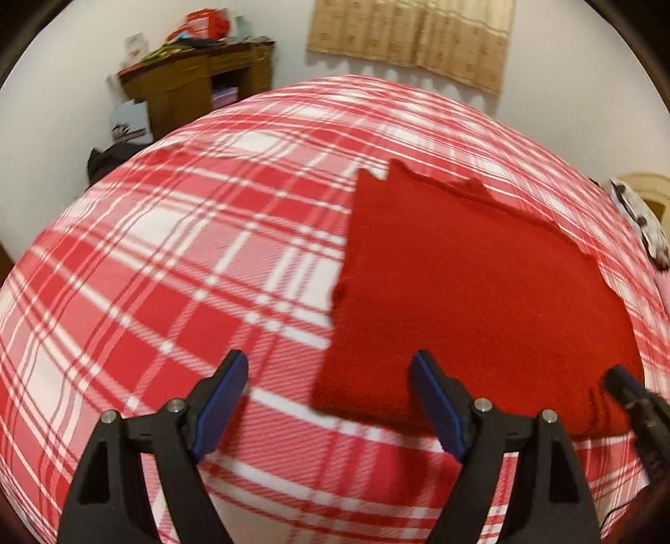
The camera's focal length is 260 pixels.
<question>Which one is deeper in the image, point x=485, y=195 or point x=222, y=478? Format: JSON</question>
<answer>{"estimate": "point x=485, y=195"}</answer>
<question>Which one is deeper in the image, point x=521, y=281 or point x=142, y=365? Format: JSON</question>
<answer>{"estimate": "point x=521, y=281"}</answer>
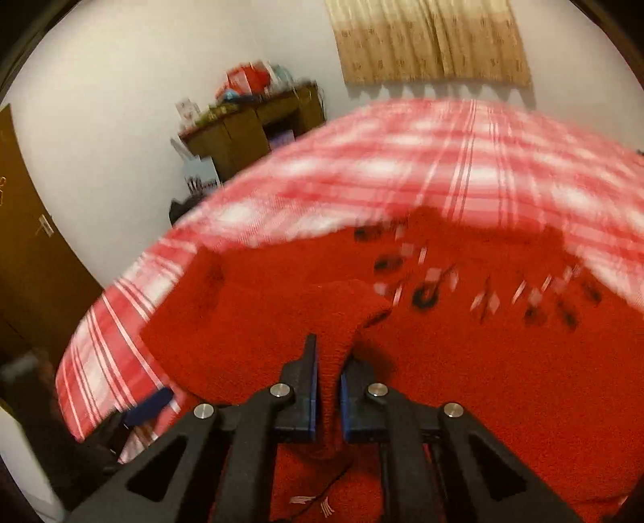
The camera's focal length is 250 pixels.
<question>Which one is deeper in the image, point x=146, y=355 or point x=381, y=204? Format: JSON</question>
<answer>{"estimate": "point x=381, y=204"}</answer>
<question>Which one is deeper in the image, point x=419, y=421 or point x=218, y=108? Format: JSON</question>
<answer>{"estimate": "point x=218, y=108"}</answer>
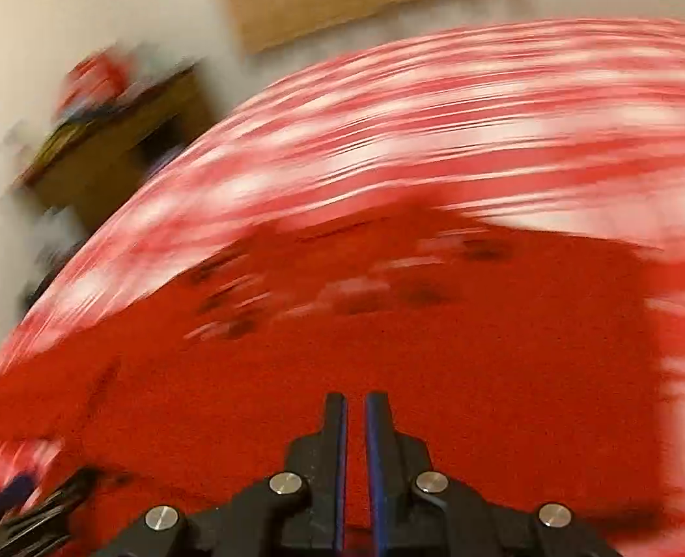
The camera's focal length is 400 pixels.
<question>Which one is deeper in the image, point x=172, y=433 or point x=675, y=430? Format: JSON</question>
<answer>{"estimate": "point x=172, y=433"}</answer>
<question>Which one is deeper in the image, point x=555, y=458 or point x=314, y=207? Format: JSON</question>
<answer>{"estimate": "point x=314, y=207"}</answer>
